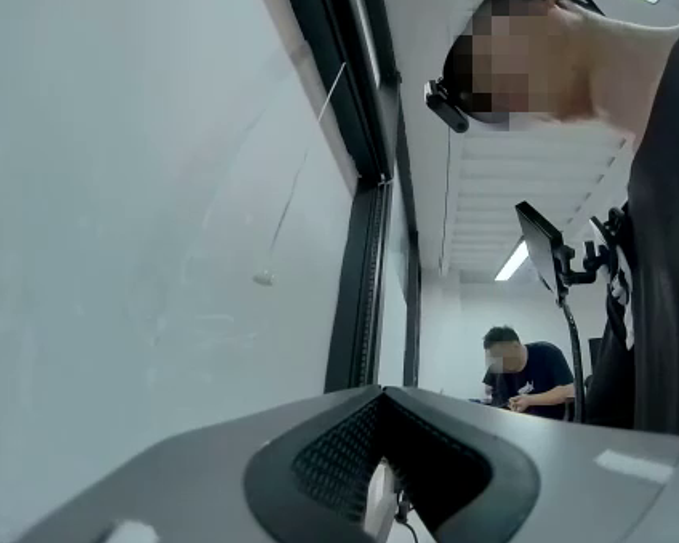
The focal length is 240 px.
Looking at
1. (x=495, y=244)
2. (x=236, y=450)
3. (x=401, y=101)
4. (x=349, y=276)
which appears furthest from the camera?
(x=495, y=244)

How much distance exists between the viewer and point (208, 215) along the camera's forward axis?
0.789 feet

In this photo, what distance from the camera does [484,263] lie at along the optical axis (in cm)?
235.1

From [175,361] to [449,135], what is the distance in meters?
1.484

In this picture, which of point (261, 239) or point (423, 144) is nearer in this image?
point (261, 239)

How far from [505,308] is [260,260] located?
2730 millimetres

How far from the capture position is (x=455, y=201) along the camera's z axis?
1580 mm

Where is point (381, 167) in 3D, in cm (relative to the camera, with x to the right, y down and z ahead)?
(10.4, -27.1, 59.0)

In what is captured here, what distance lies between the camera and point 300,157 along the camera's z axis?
39.1 cm

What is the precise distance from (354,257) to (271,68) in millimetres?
397

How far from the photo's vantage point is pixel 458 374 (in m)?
2.111

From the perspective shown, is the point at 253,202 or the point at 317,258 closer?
the point at 253,202

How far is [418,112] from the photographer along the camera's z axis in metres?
1.085

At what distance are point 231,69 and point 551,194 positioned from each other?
2.141 metres

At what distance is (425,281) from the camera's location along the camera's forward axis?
248.6 cm

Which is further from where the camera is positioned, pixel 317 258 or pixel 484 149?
pixel 484 149

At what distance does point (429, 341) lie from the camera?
227.1cm

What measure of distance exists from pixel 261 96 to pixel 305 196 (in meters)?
0.171

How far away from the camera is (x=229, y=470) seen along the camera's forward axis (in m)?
0.051

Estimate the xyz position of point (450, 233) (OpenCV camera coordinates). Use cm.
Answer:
(93.9, -33.4, 189.8)

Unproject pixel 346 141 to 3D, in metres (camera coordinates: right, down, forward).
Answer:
(0.010, -0.310, 0.539)

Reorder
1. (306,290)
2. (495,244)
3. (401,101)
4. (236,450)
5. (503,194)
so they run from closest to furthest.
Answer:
1. (236,450)
2. (306,290)
3. (401,101)
4. (503,194)
5. (495,244)

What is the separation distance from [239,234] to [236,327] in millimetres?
108
